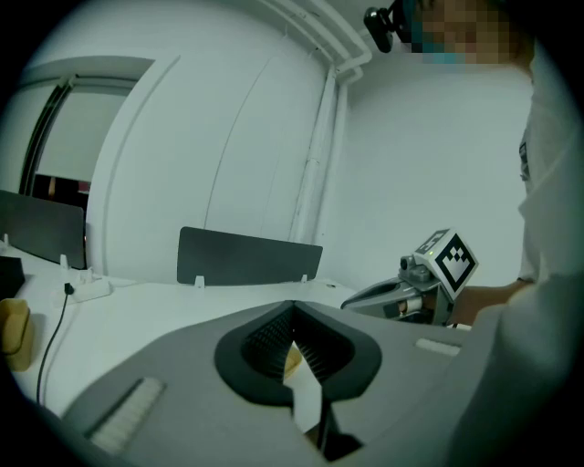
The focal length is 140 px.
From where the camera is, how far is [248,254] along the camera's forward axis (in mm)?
614

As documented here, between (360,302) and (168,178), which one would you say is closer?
(360,302)

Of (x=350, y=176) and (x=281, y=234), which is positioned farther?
(x=350, y=176)

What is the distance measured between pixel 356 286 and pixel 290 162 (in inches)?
37.77

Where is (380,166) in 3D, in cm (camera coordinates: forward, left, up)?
(88.4, -66.6, 50.4)

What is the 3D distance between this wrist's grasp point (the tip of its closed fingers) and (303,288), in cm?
72.3

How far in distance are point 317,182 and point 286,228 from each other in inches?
16.56

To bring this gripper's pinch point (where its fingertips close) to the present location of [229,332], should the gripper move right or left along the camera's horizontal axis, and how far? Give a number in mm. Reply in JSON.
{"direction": "left", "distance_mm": 36}

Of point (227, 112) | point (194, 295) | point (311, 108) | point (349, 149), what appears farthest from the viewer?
point (349, 149)

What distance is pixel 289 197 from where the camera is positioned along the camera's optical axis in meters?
0.863

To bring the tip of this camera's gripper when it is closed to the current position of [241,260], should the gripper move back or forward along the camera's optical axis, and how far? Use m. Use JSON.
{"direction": "forward", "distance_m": 0.488}

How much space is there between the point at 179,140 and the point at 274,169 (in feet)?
1.692

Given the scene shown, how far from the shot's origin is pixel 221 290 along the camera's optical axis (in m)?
0.537

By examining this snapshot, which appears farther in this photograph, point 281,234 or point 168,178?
point 281,234

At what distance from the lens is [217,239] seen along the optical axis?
20.50 inches

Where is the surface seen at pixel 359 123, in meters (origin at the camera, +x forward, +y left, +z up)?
(1.031, -0.634, 1.040)

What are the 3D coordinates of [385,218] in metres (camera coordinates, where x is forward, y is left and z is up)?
(0.829, -0.632, 0.097)

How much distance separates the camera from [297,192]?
894mm

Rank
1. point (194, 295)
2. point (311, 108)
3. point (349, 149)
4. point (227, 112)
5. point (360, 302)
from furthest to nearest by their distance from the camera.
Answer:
point (349, 149), point (311, 108), point (227, 112), point (194, 295), point (360, 302)

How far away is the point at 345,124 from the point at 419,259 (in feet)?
4.786

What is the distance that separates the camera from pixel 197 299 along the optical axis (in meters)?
0.422

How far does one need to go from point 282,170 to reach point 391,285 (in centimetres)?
80.8

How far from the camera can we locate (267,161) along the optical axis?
0.733 m

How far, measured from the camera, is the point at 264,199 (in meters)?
0.757

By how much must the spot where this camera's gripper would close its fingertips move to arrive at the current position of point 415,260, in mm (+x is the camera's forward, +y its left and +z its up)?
(51, -174, 12)

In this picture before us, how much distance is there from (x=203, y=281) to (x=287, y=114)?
3.556 feet

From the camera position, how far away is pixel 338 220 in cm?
104.0
